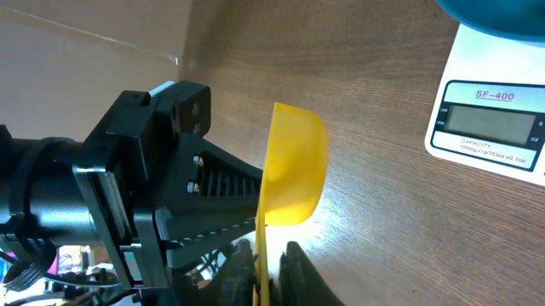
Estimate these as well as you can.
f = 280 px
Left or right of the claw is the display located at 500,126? Right.
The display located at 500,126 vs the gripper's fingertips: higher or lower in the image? Higher.
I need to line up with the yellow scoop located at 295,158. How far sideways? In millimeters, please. 12 millimetres right.
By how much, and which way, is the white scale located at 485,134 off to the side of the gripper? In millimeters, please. 159 millimetres right.
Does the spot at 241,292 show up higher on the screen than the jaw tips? No.
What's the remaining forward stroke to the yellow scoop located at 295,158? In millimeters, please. 43 millimetres.
